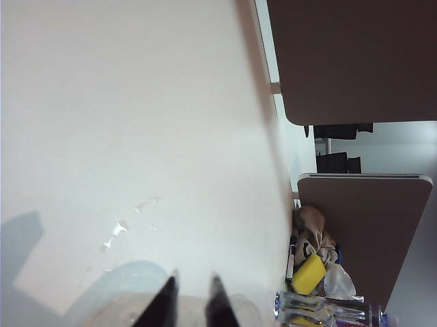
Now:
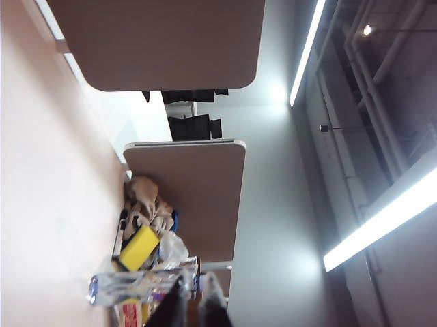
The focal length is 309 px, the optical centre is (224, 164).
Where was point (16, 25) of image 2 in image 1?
[257, 73]
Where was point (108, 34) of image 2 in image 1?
[319, 75]
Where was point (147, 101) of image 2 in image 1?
[306, 136]
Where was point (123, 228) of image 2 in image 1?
[293, 253]
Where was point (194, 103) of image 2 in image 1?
[329, 140]
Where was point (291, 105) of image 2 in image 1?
out of view
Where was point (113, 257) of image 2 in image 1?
[286, 278]
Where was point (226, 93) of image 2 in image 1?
[370, 130]
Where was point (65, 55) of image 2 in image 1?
[275, 96]
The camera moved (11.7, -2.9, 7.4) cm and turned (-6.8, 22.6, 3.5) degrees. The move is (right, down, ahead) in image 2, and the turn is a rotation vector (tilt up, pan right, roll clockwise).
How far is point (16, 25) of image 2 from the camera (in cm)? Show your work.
Same point in image 1: (257, 73)
Lens distortion: small
Without the rotation = (257, 73) rotated by (6.8, -22.6, -3.5) degrees = (124, 28)
Parallax in x = 124 − 16 = 108 px
Pixels from centre = 124 − 224 = -100 px
Depth = (focal length × move right − pixels from centre × move ahead) ÷ parallax = (309 × 11.7 − (-100) × 7.4) ÷ 108 = (3615.3 − (-740)) ÷ 108 = 4355.3 ÷ 108 = 40.3 cm
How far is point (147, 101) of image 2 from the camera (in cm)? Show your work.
Same point in image 1: (306, 136)
Lens distortion: small
Without the rotation = (306, 136) rotated by (6.8, -22.6, -3.5) degrees = (179, 98)
Parallax in x = 179 − 147 = 32 px
Pixels from centre = 179 − 224 = -45 px
Depth = (focal length × move right − pixels from centre × move ahead) ÷ parallax = (309 × 11.7 − (-45) × 7.4) ÷ 32 = (3615.3 − (-333)) ÷ 32 = 3948.3 ÷ 32 = 123.4 cm
